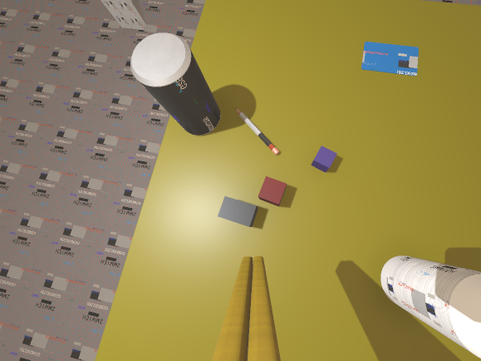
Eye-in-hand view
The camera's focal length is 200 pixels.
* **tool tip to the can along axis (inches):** 5.8
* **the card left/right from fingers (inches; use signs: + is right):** 8.5
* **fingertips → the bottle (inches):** 6.3
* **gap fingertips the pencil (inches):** 8.9
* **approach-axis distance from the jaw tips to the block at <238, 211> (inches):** 5.1
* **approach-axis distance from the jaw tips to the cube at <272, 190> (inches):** 5.7
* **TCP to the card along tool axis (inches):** 11.7
